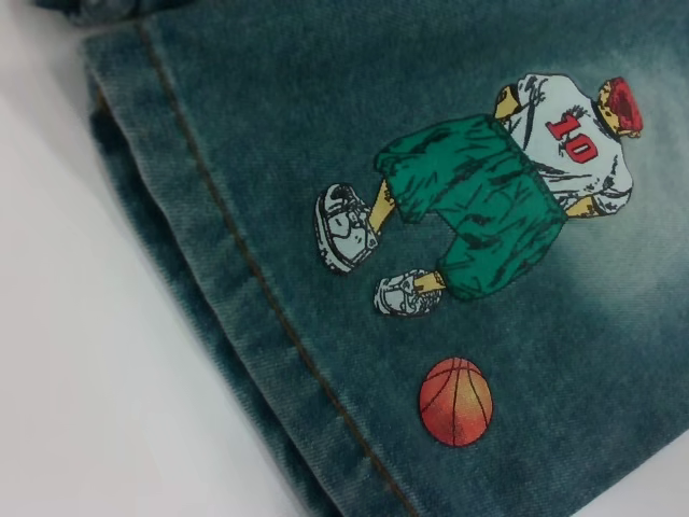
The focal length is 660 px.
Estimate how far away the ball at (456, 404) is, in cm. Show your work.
Actual size ≈ 2.7 cm
Edge pixels: (456, 358), (456, 446)
Size in pixels = 446 − 358 = 88 px
Depth = focal length × actual size ÷ size in pixels = 660 × 2.7 ÷ 88 = 20.3 cm
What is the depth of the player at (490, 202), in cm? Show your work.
Actual size ≈ 5.9 cm
Edge pixels: (450, 121), (525, 271)
Size in pixels = √((525 − 450)² + (271 − 121)²) = 168 px
Depth = focal length × actual size ÷ size in pixels = 660 × 5.9 ÷ 168 = 23.2 cm
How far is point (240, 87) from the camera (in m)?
0.189
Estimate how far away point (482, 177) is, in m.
0.227
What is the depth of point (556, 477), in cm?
22.3
